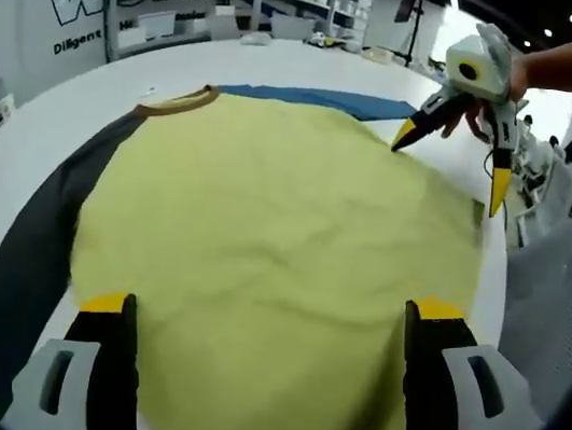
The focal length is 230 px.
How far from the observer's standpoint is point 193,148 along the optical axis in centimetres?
20.4

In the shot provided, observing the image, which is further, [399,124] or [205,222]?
[399,124]

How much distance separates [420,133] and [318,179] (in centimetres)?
16.3

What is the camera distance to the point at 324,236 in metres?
0.16

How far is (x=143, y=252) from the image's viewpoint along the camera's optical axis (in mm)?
129

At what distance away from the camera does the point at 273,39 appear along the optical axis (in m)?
1.02

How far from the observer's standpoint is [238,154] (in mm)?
207

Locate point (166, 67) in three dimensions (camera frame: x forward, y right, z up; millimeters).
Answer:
(432, -301, 371)

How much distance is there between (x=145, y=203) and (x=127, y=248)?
4.2cm

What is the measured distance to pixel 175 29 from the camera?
1616 mm

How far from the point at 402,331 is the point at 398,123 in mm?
352

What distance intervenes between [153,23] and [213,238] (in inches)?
92.32

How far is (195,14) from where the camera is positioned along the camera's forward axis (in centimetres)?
171.6

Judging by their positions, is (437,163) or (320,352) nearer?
(320,352)

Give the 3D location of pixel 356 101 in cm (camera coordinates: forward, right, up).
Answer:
(38.0, 13.5, 21.1)

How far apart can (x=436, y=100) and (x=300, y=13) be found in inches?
158.10

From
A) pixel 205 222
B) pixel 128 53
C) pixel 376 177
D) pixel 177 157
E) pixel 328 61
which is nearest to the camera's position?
pixel 205 222

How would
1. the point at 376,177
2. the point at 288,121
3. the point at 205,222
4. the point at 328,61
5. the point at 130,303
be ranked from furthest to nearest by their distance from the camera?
the point at 328,61, the point at 288,121, the point at 376,177, the point at 205,222, the point at 130,303

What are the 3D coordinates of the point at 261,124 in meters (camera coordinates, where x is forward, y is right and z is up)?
(0.252, -0.028, 0.105)

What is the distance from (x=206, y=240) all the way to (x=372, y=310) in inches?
4.56

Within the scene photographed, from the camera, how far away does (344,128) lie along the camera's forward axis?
0.938 feet

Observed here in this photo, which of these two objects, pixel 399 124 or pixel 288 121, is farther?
pixel 399 124

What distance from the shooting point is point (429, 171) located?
0.25 meters
